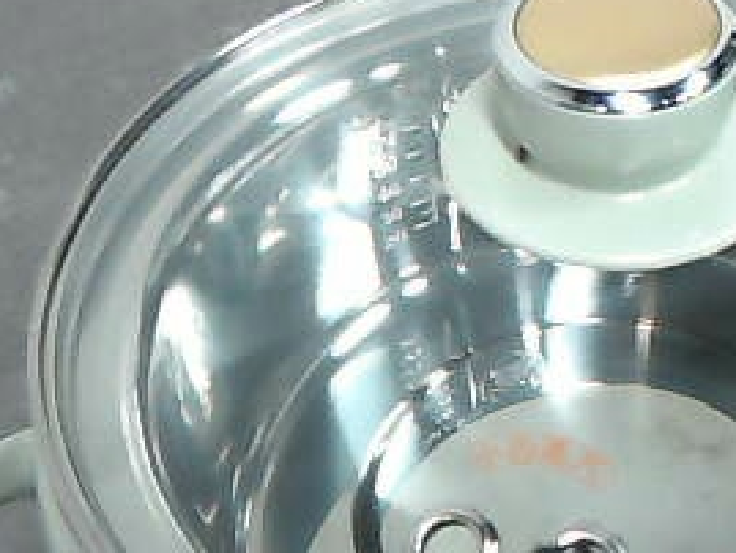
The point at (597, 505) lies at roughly 35.6 centimetres from the camera.
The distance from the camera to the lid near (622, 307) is 37.5 centimetres.
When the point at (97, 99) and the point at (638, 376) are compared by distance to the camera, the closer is the point at (638, 376).
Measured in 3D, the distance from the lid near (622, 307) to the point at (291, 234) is 11.0 centimetres.
